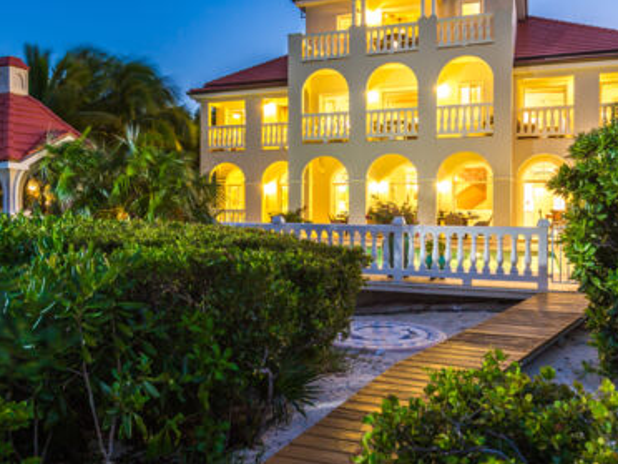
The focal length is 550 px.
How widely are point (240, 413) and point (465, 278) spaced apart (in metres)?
7.11

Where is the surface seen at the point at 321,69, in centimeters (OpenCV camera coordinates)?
(40, -553, 1861)

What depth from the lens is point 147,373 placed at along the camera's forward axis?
3.02m

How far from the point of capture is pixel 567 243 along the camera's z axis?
5.29 meters

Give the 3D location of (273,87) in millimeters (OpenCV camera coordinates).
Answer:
(-1349, -5367, 20232)

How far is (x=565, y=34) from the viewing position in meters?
19.2

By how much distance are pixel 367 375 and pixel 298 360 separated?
5.09 feet

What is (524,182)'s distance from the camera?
19783mm

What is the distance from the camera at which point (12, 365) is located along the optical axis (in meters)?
2.61

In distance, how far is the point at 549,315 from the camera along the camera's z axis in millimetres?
7599

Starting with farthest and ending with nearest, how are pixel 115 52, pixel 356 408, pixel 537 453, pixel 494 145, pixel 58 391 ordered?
pixel 115 52 > pixel 494 145 > pixel 356 408 > pixel 58 391 > pixel 537 453

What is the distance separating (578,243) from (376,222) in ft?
41.2

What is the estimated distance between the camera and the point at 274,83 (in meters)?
20.2

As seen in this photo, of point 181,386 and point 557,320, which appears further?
point 557,320

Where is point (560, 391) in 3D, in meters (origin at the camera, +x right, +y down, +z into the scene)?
(1.06, 0.67, 2.44)

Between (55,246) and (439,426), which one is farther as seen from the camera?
(55,246)

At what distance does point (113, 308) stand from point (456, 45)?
16.5m

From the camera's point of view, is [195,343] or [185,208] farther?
[185,208]

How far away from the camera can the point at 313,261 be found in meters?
4.69

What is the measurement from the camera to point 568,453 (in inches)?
80.8

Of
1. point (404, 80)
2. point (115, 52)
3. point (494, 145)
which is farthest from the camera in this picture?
point (115, 52)

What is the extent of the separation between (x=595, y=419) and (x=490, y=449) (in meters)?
0.44

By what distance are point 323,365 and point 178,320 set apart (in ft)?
7.41
